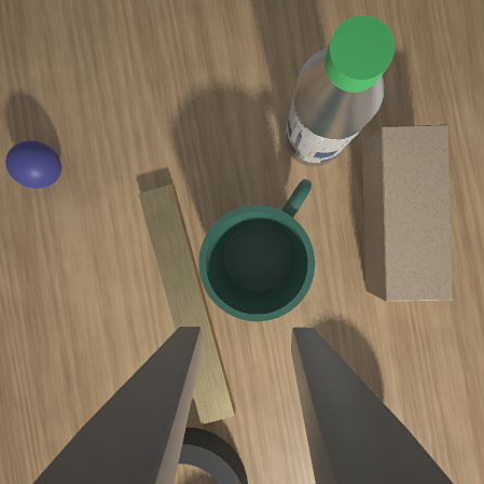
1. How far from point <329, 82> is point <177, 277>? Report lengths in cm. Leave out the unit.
19.3
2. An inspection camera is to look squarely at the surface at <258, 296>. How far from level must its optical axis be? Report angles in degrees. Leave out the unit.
8
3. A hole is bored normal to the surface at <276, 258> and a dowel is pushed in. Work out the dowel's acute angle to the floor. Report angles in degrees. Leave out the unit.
90
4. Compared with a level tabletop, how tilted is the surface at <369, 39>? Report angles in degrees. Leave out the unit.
0
